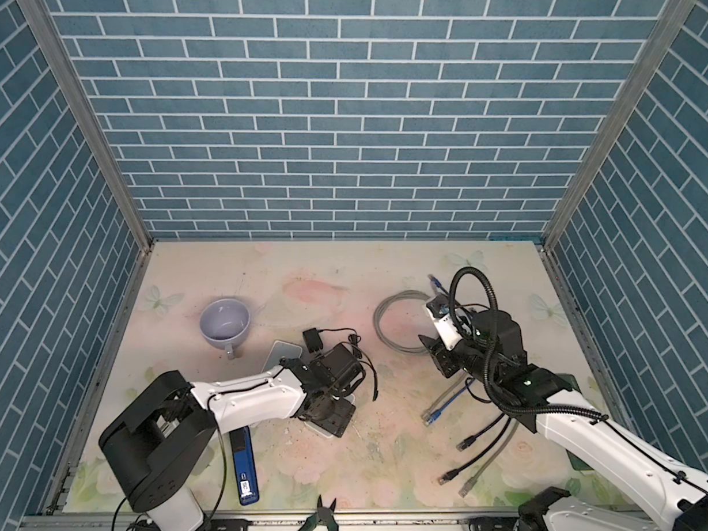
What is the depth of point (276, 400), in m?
0.581
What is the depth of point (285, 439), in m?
0.874
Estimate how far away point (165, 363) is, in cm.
98.7
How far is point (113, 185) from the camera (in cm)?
110.0
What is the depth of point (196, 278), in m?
1.153
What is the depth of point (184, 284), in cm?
113.6
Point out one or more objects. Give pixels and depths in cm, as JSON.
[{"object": "green handled pliers", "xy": [323, 513], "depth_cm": 78.0}]
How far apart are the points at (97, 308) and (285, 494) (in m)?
0.635
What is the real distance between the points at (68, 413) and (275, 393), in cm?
61.1
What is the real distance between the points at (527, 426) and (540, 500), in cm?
17.2
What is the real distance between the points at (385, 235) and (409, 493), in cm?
71.5
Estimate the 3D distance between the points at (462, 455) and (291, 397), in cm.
45.4
